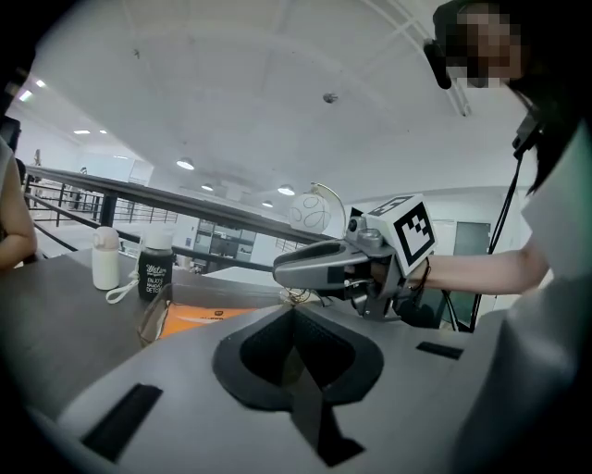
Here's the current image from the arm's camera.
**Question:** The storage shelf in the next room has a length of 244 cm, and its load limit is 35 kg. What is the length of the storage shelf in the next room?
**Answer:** 244 cm

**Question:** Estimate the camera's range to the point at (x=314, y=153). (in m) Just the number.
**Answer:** 3.36

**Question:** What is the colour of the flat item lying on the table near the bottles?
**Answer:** Orange

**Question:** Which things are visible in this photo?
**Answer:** Two bottles, an orange item, a hand-held gripper with black-and-white markers, a table, a railing, ceiling lights and parts of people are visible.

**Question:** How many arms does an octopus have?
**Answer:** Eight arms

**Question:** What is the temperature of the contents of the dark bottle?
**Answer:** The photo cannot show that.

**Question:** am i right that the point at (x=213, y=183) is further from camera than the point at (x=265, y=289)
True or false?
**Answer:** true

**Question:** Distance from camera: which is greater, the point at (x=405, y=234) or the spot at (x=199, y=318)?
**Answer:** spot at (x=199, y=318)

